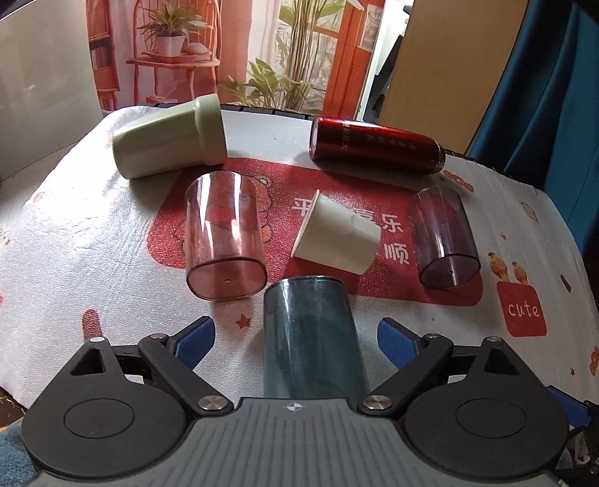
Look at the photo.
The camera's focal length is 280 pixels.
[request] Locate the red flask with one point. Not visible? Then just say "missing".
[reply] (374, 144)
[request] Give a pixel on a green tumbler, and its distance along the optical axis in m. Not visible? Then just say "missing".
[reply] (168, 142), 0.27 m
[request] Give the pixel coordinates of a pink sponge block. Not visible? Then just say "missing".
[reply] missing
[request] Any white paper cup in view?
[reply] Yes.
